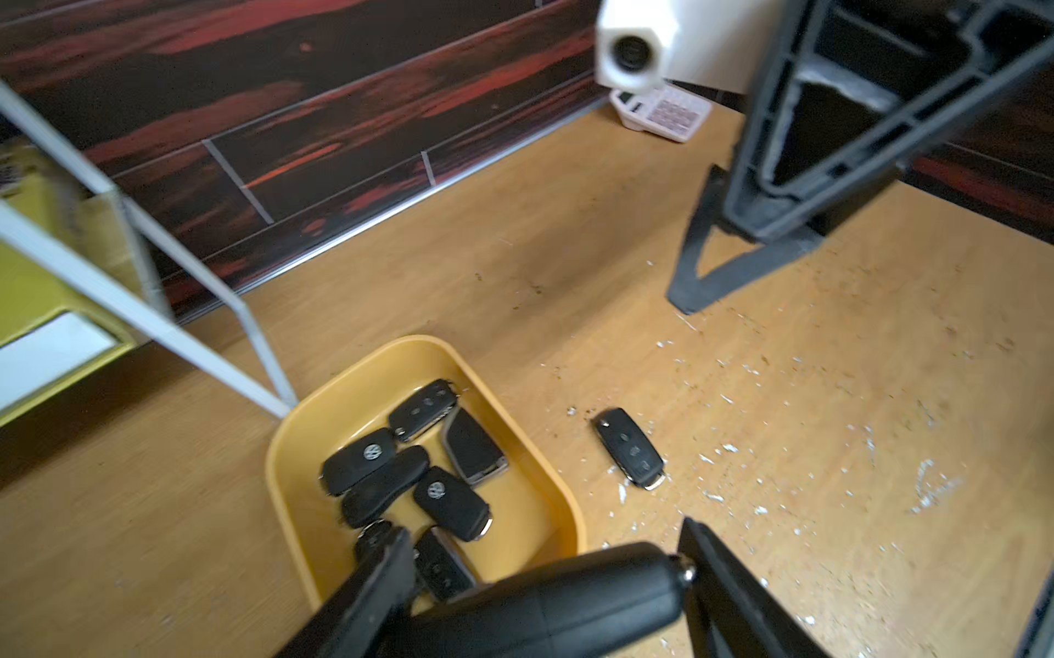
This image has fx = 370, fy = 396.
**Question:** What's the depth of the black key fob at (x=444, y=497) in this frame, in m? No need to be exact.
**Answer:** 0.30

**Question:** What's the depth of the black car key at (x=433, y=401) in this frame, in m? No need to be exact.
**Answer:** 0.35

